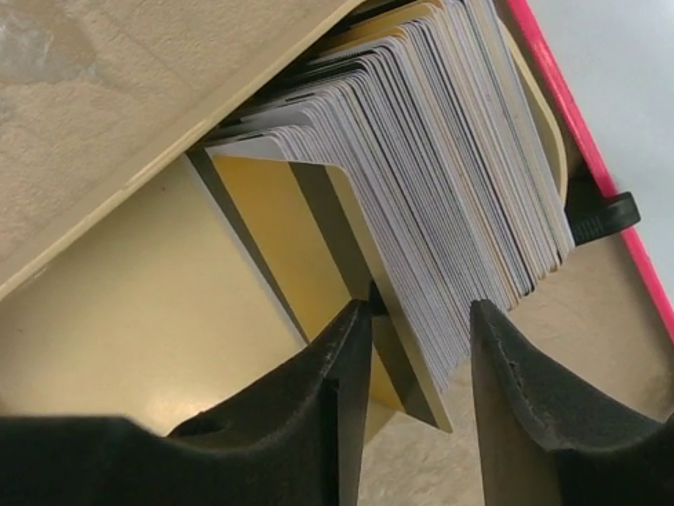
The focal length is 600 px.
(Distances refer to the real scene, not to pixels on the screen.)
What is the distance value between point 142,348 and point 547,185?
128 millimetres

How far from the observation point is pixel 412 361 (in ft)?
0.523

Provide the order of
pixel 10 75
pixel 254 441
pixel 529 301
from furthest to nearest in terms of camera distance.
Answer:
pixel 529 301 → pixel 10 75 → pixel 254 441

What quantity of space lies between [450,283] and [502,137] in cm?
4.2

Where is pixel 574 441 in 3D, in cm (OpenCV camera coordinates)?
(2.6, 2.0, 6.1)

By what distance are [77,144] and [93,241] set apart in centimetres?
2.7

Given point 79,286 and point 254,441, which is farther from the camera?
point 79,286

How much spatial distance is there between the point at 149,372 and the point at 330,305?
58 millimetres

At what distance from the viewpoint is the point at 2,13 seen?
0.160 metres

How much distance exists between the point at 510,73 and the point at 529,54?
0.057m

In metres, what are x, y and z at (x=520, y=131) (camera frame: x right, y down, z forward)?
(0.051, -0.034, 0.160)

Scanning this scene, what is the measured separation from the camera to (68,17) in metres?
0.165

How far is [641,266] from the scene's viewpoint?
234 millimetres

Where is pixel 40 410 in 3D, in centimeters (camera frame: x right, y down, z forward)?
(-8.1, 4.3, 17.8)

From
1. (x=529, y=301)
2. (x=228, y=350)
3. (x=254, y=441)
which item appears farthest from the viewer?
(x=529, y=301)

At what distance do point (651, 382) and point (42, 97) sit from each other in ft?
0.959

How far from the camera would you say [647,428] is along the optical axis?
67 millimetres

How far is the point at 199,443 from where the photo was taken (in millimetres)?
68

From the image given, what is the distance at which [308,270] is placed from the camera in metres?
0.175

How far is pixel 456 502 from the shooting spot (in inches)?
10.10

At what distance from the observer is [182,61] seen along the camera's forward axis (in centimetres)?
17.8

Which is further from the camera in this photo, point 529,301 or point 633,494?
point 529,301

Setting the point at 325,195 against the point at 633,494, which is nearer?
the point at 633,494
